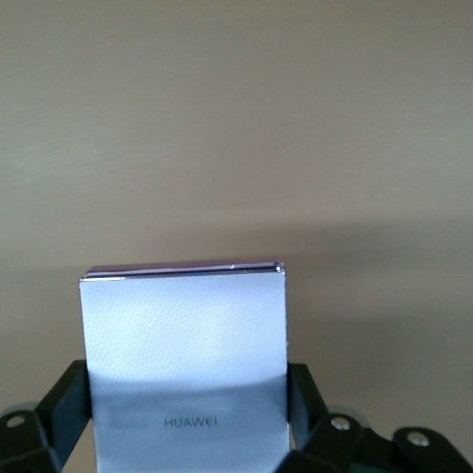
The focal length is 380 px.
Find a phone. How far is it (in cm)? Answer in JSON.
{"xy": [184, 337], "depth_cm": 13.3}
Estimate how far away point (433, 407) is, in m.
0.24
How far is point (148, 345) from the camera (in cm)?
13.3
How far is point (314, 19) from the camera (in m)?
0.22
